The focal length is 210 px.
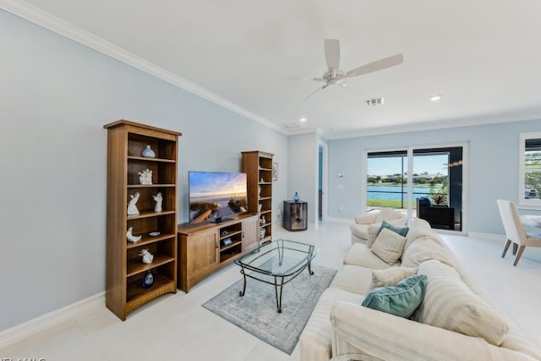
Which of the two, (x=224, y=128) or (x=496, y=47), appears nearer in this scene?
(x=496, y=47)

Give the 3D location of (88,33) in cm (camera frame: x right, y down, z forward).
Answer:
(-179, -144, 202)

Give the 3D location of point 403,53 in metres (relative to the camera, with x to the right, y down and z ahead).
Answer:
(1.46, -1.40, 2.31)

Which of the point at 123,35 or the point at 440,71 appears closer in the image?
the point at 123,35

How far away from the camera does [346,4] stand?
65.7 inches

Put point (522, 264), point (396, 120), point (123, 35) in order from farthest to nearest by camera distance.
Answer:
point (396, 120)
point (522, 264)
point (123, 35)

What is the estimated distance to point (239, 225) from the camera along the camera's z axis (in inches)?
136

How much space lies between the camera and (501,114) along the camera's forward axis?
4.45 m

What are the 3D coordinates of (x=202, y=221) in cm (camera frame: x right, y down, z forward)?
(-99, 59, 302)

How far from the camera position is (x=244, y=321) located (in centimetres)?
196

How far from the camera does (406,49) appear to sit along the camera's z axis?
2.24 metres

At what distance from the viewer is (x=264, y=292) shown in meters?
2.42

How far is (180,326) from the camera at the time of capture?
1.89m

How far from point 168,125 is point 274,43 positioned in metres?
1.74

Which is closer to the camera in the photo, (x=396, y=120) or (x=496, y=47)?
(x=496, y=47)

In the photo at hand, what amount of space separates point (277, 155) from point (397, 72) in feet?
10.8

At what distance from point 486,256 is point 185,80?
5724 millimetres

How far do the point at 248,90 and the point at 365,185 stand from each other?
444 cm

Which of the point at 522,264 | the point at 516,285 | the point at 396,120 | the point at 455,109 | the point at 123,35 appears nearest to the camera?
the point at 123,35

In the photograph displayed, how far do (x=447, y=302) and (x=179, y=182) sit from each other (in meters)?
2.99

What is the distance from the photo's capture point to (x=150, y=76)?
2.62 meters

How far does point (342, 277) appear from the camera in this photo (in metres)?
2.03

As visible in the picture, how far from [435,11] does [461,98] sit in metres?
2.64
